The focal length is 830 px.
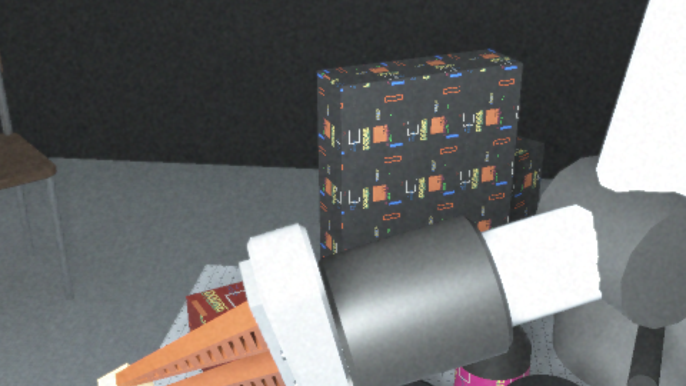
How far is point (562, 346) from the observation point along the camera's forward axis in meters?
0.869

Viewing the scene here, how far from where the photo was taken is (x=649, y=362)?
0.637 m

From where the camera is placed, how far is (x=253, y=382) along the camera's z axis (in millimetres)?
410

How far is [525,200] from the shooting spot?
91.3 centimetres

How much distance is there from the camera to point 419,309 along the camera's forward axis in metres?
0.358

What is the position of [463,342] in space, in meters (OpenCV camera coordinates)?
(0.053, 0.065, 0.364)

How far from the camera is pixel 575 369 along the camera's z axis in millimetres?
851

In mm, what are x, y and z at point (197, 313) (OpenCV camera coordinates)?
(-146, 121, 827)

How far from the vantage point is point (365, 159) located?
73.9cm

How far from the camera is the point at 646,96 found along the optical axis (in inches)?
14.97

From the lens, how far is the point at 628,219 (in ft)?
1.197
